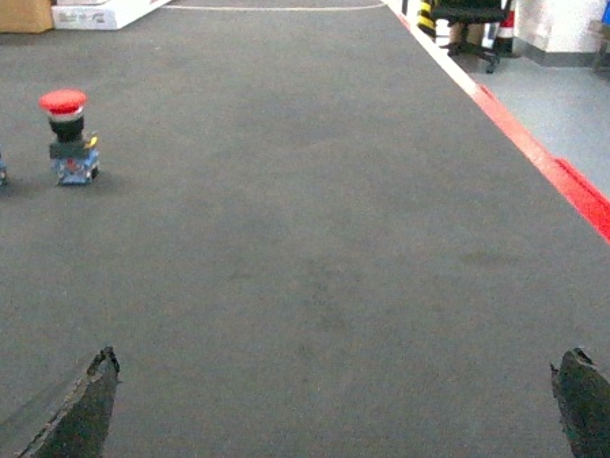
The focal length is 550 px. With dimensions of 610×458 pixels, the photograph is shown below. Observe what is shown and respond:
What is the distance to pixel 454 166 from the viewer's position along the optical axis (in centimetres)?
56.3

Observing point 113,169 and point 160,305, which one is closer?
point 160,305

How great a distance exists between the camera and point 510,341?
332mm

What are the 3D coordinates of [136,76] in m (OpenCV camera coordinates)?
(-0.260, -0.235, 0.836)

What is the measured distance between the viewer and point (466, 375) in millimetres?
306

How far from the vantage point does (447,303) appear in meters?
0.361

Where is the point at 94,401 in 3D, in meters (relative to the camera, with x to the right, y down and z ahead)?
(-0.034, 0.028, 0.087)

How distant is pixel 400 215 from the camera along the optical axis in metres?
0.464

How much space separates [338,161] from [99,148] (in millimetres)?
254

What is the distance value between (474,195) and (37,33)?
39.38 inches

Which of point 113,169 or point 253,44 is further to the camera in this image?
point 253,44

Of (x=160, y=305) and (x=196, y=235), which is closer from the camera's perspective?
(x=160, y=305)

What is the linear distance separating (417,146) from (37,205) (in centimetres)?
39.0

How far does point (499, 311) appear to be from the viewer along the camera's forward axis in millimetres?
355

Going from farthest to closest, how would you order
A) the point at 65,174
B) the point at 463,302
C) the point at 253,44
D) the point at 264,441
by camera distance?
1. the point at 253,44
2. the point at 65,174
3. the point at 463,302
4. the point at 264,441

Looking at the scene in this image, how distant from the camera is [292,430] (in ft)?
0.895

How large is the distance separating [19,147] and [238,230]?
0.978ft

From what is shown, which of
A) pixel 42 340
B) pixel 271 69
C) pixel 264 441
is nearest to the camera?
pixel 264 441

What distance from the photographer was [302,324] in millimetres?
338

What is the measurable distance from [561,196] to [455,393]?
0.285m

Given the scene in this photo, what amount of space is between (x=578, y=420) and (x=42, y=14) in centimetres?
125.0

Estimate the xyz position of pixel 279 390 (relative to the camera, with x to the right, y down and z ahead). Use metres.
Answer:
(-0.014, 0.087, 0.292)

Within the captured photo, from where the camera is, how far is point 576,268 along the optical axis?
0.402m
